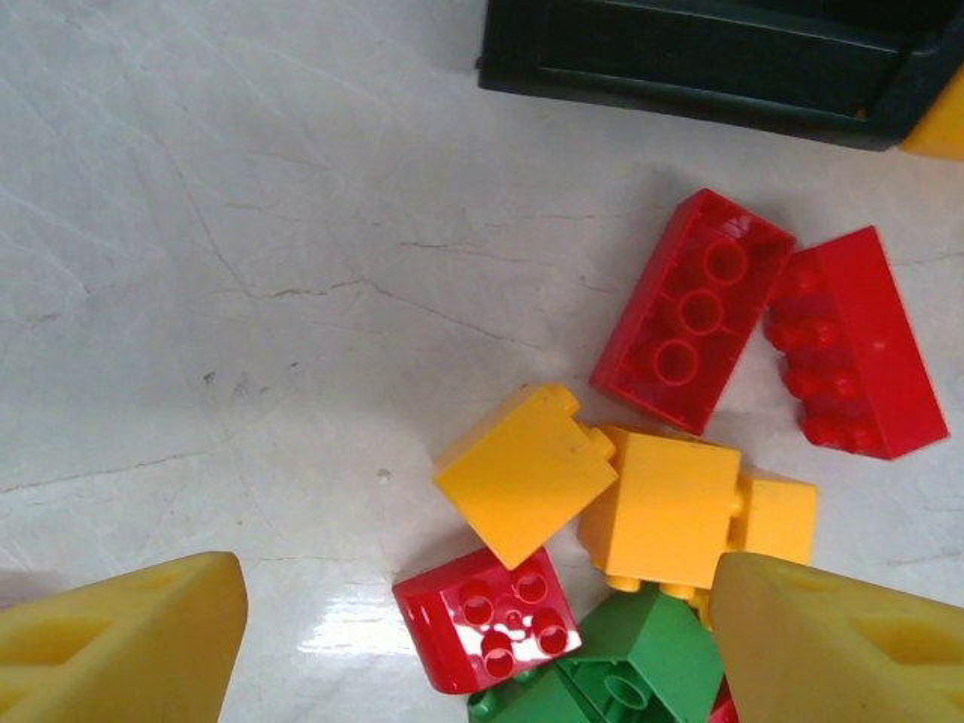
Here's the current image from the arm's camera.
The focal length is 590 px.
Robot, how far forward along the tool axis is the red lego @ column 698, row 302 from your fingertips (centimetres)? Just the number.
9.3
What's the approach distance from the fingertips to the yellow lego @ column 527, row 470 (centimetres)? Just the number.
5.8
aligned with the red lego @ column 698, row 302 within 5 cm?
no
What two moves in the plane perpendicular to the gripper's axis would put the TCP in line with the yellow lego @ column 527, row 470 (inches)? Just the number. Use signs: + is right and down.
0.5, 0.8
